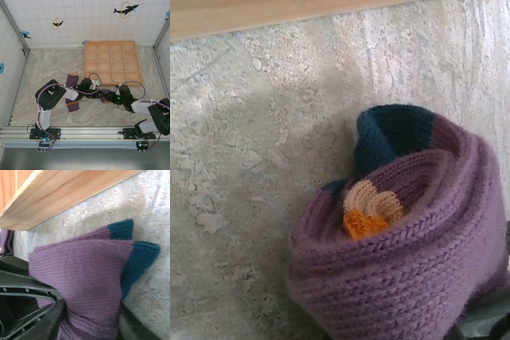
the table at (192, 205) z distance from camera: 8.3 cm.
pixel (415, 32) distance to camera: 15.7 cm.
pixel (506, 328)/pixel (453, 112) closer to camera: Pixel (506, 328).
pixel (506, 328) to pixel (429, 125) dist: 5.8 cm.
